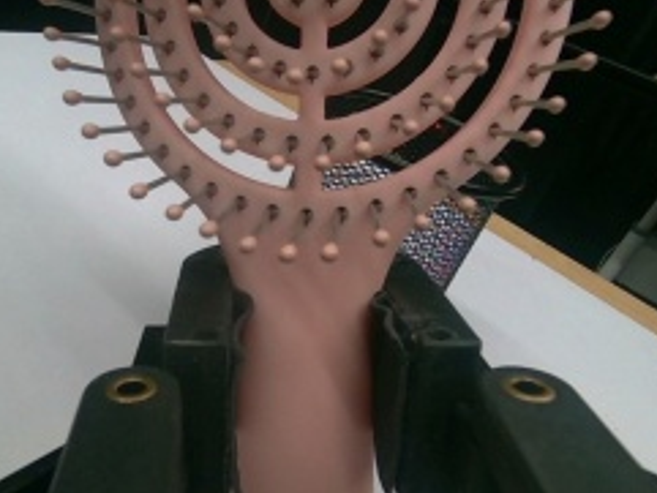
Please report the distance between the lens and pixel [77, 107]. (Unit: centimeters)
Pixel [77, 107] sits about 38.0 centimeters away.
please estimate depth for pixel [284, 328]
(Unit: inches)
Estimated at 3.3 inches.
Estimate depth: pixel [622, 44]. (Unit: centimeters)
140.3 centimeters, roughly.
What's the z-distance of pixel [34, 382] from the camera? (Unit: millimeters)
190 millimeters from the camera.
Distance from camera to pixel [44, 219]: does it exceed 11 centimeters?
Yes
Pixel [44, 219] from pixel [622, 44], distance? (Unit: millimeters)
roughly 1440 millimeters
